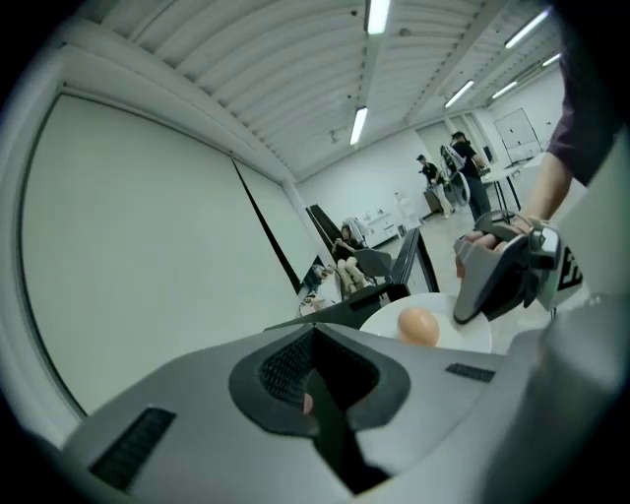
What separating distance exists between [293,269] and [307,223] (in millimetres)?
1977

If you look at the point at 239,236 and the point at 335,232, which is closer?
the point at 239,236

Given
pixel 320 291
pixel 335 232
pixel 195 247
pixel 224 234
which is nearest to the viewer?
pixel 195 247

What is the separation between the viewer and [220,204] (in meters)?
1.111

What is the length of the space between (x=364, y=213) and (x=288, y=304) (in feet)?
11.890

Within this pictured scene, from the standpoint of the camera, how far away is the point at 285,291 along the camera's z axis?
4.968 ft

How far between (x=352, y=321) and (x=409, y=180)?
508.1 centimetres

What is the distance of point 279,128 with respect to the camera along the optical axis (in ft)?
6.631

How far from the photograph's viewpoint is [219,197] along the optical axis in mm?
1116

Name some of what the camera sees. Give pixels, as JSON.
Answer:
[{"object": "egg", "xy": [418, 324]}, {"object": "plate", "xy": [463, 335]}]

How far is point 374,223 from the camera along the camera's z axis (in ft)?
13.211

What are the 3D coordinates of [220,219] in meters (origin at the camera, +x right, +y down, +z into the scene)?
(-0.732, -0.245, 1.030)

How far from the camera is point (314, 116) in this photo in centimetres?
209.4

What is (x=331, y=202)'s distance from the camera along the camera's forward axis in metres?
4.272

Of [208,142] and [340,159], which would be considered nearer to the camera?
[208,142]

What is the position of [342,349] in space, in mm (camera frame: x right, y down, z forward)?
(16, 59, 77)

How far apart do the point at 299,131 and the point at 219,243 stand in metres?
2.648

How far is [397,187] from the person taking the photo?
12.915 ft
